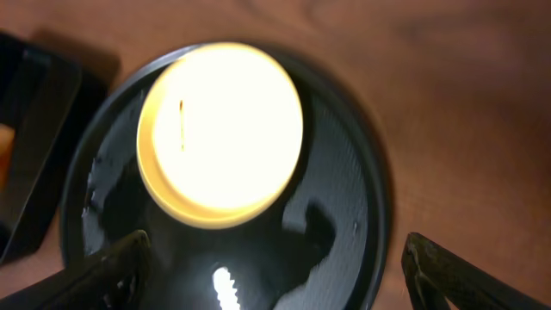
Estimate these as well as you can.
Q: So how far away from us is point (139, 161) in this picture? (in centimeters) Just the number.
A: 30.9
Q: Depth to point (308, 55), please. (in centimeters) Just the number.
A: 29.4
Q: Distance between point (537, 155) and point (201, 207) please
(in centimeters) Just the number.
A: 31.1
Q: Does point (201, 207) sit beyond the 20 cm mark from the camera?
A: Yes.
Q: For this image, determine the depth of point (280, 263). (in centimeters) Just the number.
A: 27.5
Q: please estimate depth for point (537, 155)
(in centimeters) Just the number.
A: 23.2
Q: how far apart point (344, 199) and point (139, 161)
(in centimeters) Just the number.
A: 22.3
